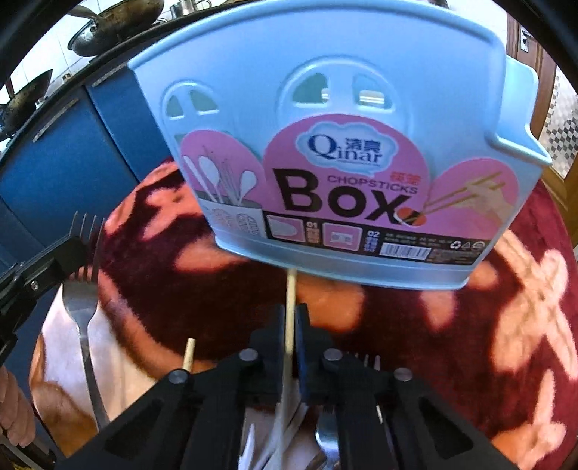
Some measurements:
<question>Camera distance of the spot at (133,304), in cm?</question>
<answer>13.6</answer>
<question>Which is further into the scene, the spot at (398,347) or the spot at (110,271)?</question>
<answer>spot at (110,271)</answer>
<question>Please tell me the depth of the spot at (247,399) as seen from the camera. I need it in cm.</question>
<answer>6.2</answer>
